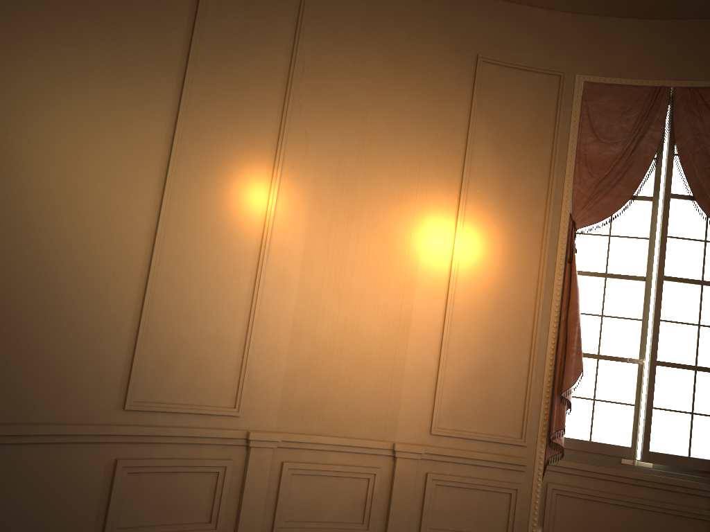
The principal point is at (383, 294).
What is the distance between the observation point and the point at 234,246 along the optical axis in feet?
12.4

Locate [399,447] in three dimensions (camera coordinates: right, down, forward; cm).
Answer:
(11, 103, 414)

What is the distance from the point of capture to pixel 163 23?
3.44 m

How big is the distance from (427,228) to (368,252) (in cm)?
48

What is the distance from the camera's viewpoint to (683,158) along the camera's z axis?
14.7 feet

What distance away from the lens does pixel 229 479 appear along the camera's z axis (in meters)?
3.70

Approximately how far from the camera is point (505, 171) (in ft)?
14.9

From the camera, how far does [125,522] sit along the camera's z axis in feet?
11.0

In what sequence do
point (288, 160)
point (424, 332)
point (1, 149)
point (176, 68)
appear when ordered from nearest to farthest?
1. point (1, 149)
2. point (176, 68)
3. point (288, 160)
4. point (424, 332)

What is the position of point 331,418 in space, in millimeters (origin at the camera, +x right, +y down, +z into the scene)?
(-342, 820, 4072)

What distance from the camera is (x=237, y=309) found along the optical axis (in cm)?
377

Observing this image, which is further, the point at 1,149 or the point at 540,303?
the point at 540,303

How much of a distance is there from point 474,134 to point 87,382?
10.1ft

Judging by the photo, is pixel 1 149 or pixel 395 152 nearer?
pixel 1 149

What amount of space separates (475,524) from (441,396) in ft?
2.99

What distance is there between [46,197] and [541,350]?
10.6 ft

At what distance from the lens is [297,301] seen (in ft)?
13.1

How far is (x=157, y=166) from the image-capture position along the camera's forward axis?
135 inches

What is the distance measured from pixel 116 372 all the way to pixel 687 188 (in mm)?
3997

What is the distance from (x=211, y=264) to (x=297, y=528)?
1.75 metres

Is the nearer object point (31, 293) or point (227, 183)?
point (31, 293)

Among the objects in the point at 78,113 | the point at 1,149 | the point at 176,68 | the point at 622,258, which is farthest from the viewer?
the point at 622,258

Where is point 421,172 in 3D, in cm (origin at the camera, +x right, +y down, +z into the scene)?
(27, -87, 441)
